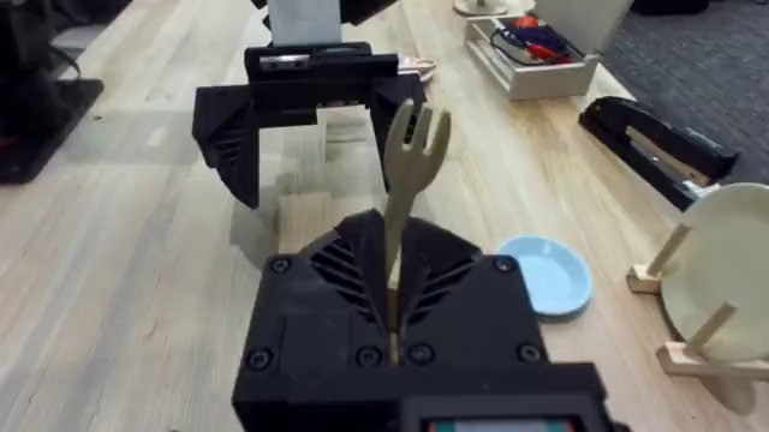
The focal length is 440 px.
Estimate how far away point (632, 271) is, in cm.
35.0
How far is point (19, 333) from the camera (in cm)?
31.9
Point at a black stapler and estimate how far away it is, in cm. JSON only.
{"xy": [668, 154], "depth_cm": 43.1}
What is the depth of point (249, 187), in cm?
32.4
